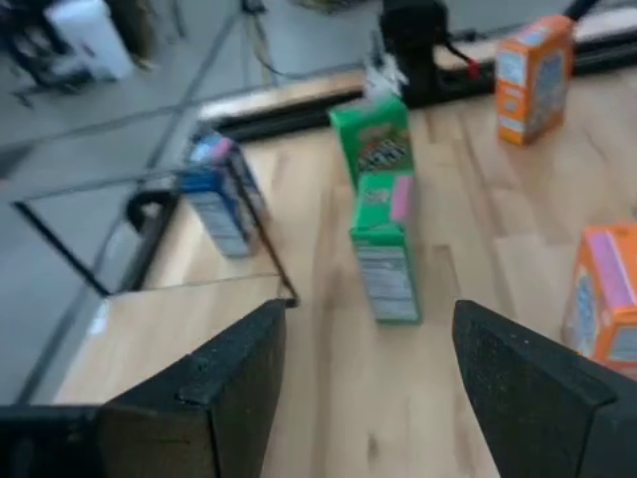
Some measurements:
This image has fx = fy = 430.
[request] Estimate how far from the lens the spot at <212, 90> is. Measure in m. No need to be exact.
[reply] 3.2 m.
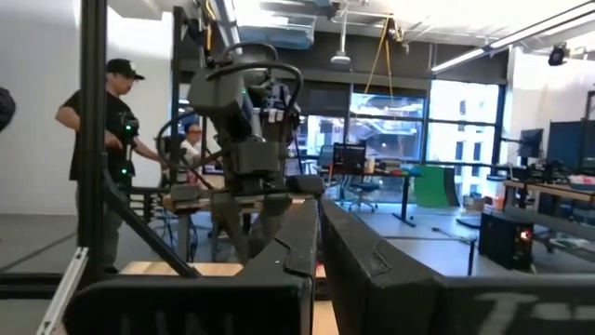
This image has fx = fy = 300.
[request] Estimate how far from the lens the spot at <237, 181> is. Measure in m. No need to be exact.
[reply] 0.4 m.
